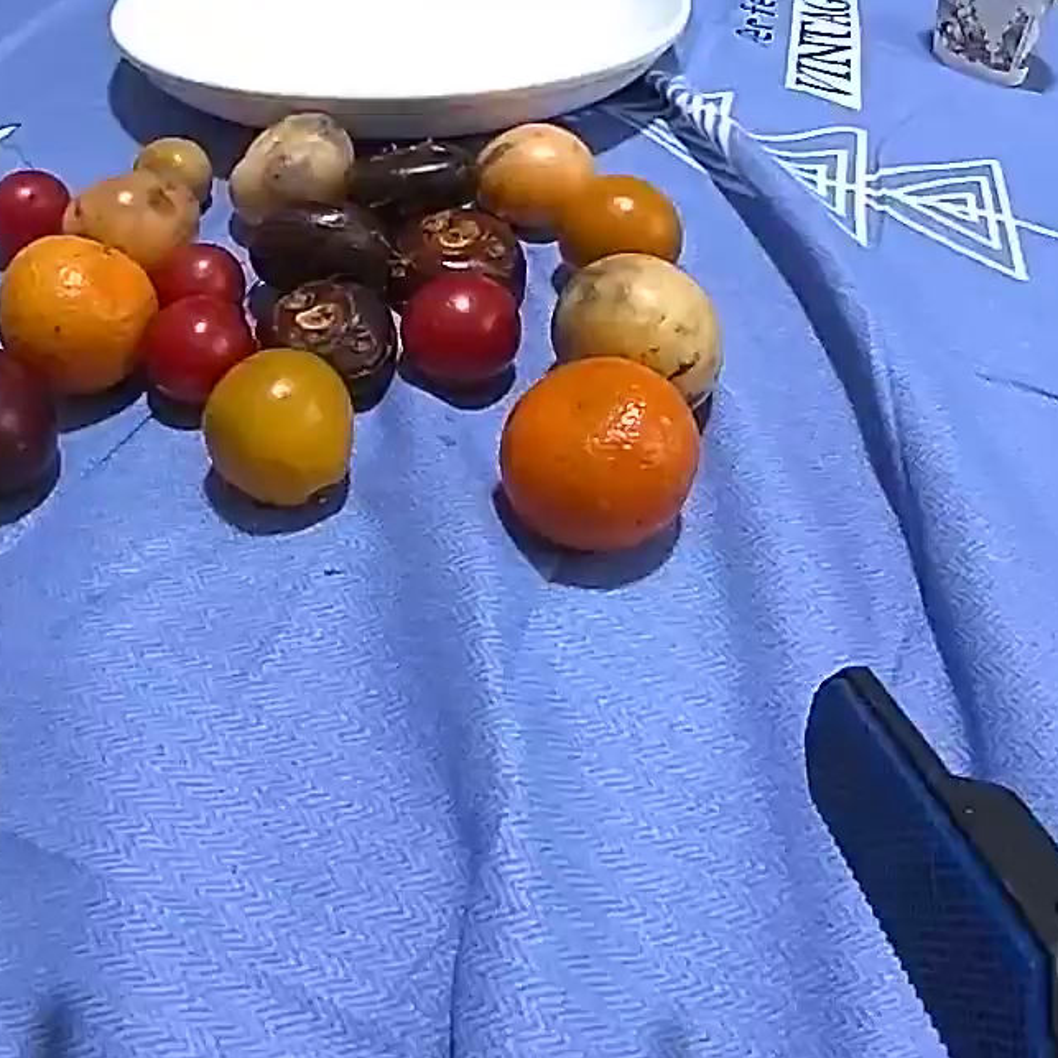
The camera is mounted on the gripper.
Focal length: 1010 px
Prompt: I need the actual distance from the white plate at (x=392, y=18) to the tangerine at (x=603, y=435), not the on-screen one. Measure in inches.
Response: Roughly 12.2 in.

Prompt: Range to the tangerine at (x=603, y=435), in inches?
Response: Roughly 8.6 in.

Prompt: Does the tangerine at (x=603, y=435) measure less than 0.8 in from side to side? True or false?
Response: False.

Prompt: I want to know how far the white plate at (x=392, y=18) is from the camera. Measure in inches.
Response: Roughly 18.1 in.

